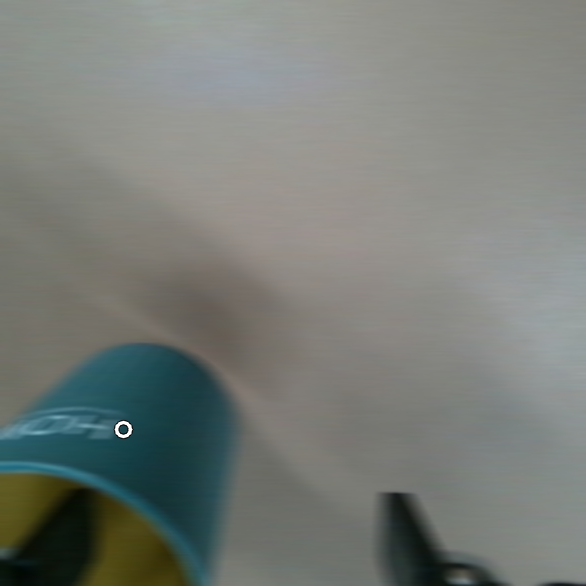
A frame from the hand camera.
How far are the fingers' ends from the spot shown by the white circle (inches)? 1.9 in
